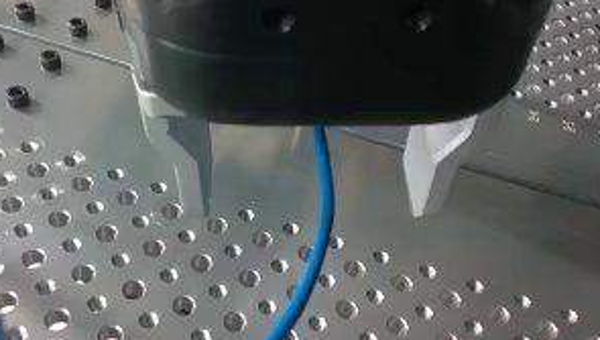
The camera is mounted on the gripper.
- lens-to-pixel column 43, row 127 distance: 27.5 cm.
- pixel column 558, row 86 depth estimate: 37.1 cm.
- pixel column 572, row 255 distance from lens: 28.4 cm.
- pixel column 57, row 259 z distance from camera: 22.9 cm.
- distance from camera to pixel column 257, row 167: 28.6 cm.
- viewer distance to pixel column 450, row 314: 25.0 cm.
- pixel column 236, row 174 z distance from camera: 28.1 cm.
